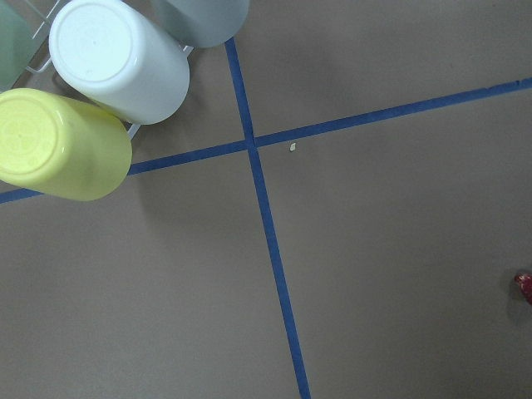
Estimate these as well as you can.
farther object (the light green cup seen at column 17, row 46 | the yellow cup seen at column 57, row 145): The light green cup.
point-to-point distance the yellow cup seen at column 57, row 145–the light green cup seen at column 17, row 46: 5.8in.
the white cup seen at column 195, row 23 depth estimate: 10.6in.
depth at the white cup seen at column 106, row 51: 8.7in.
